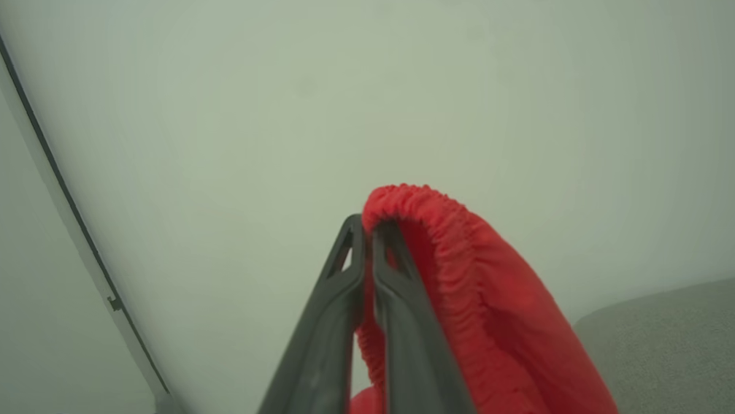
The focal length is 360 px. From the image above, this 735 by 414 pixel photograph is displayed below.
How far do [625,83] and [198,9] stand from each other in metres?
0.646

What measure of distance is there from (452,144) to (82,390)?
0.880m

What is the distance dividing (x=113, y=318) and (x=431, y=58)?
873 millimetres

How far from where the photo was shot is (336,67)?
21.92 inches

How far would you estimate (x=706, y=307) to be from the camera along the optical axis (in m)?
0.380

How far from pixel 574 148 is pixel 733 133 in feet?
0.611

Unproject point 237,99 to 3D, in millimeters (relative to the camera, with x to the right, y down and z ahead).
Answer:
(-221, -184, 626)

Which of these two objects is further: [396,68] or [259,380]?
[259,380]

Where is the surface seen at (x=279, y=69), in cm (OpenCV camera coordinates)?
(-14.1, -22.3, 58.7)

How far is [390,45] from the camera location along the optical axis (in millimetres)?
522

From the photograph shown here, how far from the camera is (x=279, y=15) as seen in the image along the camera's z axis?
560 mm

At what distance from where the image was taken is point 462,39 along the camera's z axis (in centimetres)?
48.9

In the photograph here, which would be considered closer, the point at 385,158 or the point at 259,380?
the point at 385,158

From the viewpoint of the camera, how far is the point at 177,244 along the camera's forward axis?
2.525 feet

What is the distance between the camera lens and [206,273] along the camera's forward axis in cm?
77.0

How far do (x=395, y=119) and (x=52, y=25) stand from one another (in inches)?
27.43

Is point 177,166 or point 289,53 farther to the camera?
point 177,166

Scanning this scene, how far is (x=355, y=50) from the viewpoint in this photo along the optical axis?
0.541m

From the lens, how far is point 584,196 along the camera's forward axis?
1.621 feet

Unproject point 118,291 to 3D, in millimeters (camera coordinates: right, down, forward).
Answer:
(-581, 198, 846)

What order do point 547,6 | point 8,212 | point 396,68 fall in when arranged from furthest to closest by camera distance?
1. point 8,212
2. point 396,68
3. point 547,6

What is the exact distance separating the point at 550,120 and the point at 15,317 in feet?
3.222

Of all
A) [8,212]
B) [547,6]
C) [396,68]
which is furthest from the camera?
[8,212]
